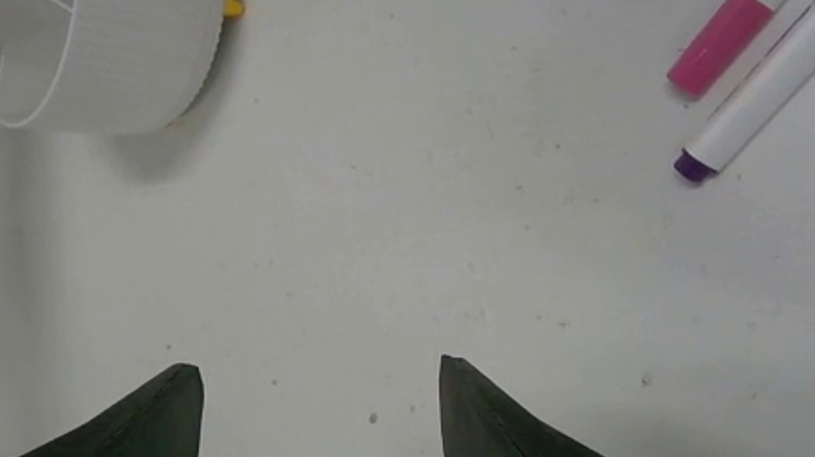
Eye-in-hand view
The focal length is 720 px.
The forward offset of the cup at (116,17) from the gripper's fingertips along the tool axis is 217 mm.
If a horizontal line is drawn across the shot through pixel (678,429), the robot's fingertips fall above it.
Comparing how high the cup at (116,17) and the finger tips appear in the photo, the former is higher.
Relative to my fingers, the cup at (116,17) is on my left.
